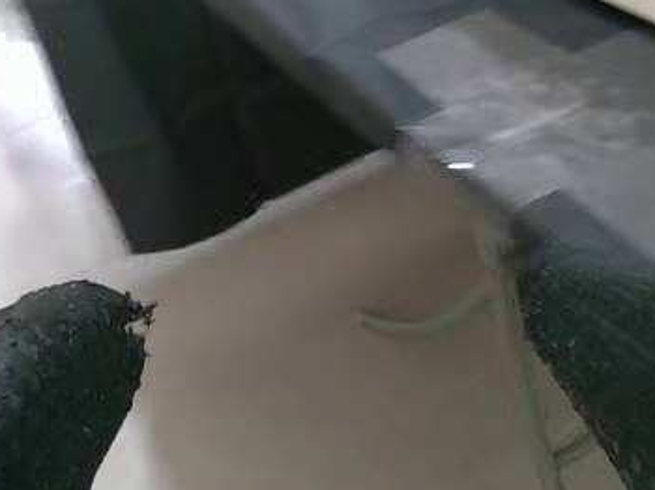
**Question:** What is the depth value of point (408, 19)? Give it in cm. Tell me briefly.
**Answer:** I'd estimate 31.6 cm.

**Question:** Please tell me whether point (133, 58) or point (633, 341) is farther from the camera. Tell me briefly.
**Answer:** point (133, 58)

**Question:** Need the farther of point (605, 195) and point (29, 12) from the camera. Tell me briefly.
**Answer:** Point (29, 12) sits farther back.

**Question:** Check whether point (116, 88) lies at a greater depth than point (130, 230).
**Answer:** no

